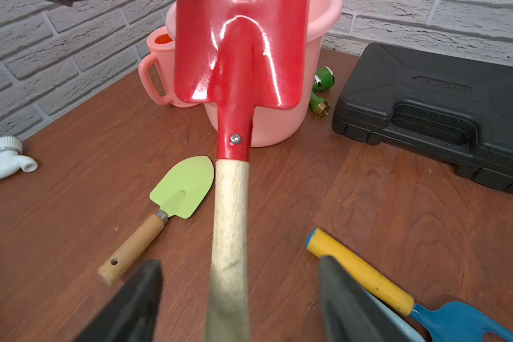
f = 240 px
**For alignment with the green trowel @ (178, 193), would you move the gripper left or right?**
left

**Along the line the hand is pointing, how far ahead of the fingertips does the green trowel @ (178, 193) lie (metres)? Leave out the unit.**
0.210

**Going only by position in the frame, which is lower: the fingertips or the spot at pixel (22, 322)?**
the spot at pixel (22, 322)

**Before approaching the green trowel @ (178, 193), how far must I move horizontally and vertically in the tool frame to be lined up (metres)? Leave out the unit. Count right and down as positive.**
[-0.095, 0.133]

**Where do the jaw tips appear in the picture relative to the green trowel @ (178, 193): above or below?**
below

